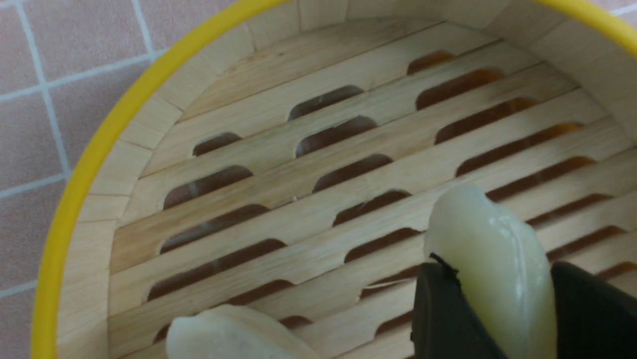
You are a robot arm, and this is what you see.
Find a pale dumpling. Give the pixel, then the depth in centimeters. (489, 259), 10.5cm
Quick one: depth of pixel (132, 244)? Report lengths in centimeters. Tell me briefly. Measured from the camera, pixel (132, 244) is 18.7cm away.
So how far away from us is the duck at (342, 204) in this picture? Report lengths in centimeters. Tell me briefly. This photo doesn't show any duck.
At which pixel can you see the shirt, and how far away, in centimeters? This photo doesn't show any shirt.
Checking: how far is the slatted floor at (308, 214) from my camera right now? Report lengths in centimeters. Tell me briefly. The slatted floor at (308, 214) has a depth from the camera of 19.0cm.
